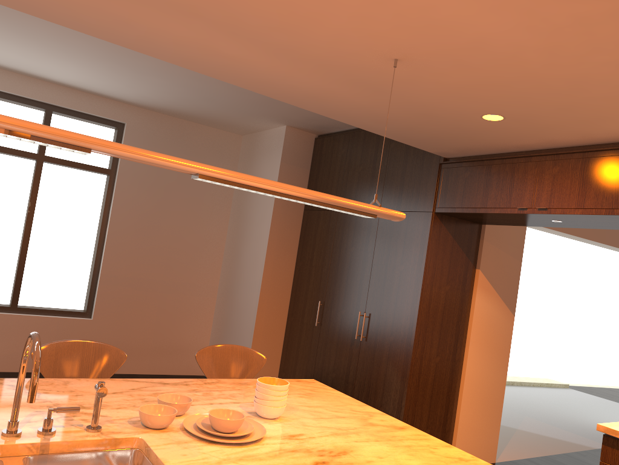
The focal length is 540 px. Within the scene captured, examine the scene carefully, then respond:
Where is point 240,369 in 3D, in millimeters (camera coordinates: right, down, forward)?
(-393, 774, 3045)

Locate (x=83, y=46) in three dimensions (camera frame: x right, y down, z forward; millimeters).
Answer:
(-1815, -1485, 4297)

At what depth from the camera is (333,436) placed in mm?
2129

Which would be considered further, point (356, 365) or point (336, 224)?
point (336, 224)

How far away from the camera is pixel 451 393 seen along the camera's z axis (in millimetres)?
4644

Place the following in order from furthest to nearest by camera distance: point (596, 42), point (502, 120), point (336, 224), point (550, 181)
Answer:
point (336, 224) > point (550, 181) > point (502, 120) > point (596, 42)

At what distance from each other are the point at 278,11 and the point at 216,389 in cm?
173

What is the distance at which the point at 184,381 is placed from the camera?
2.60 metres

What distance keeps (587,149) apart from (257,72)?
2130 mm

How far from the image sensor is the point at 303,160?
5992 mm

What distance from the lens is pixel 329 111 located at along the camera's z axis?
3.58 m

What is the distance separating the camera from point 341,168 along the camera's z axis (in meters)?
5.55

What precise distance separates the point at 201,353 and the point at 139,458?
1.14m

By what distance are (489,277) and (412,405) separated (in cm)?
134

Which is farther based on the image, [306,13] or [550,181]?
[550,181]

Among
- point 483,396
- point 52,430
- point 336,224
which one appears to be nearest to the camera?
point 52,430

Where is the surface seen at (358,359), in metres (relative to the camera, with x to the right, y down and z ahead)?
(0.44, 1.16, 4.88)

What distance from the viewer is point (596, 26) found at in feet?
6.44

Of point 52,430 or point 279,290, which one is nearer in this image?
point 52,430

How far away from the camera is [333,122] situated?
17.7ft

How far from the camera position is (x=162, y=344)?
247 inches

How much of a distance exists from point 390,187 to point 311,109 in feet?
5.02

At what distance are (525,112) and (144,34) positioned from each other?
209 cm
